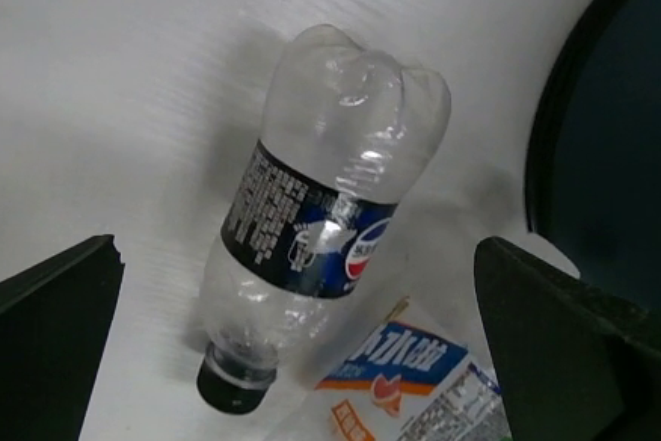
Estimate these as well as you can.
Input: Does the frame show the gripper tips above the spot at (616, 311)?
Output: yes
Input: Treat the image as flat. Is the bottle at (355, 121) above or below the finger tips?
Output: above
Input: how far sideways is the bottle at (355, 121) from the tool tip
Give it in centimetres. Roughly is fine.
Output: 2 right
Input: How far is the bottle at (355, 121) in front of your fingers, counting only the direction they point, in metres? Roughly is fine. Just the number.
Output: 0.05
